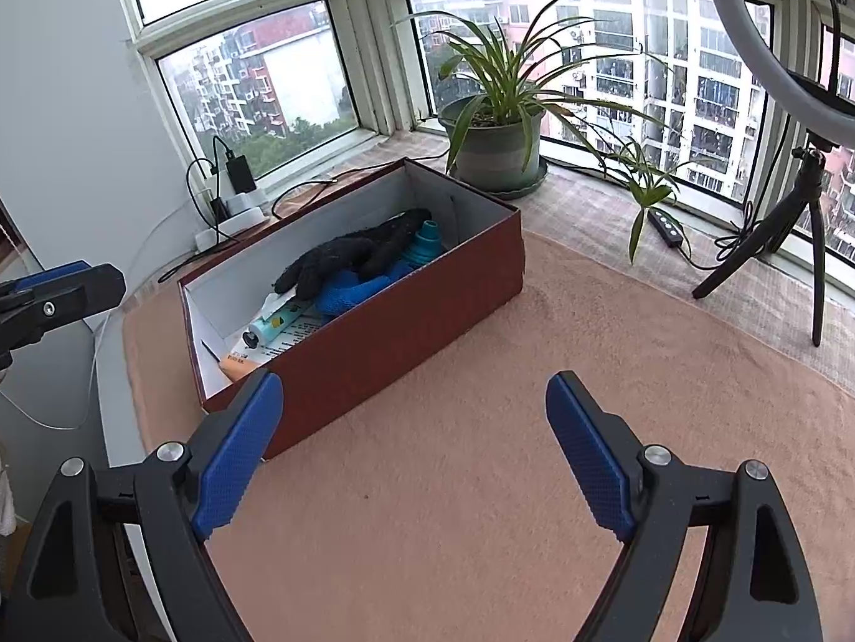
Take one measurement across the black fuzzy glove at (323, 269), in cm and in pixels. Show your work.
True size ≈ 15.0 cm
Opposite edges: (273, 288), (414, 235)
Size in the image = √((414 − 273)² + (288 − 235)²) = 151 px
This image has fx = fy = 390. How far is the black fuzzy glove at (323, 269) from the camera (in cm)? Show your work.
Distance from the camera = focal length × true size ÷ size in the image = 390 × 15.0 ÷ 151 = 38.7 cm
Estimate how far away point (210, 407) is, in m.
0.236
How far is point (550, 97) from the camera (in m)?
0.467
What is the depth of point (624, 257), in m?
0.405
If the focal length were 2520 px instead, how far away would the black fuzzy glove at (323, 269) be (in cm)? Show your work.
Distance from the camera = focal length × true size ÷ size in the image = 2520 × 15.0 ÷ 151 = 250.3 cm
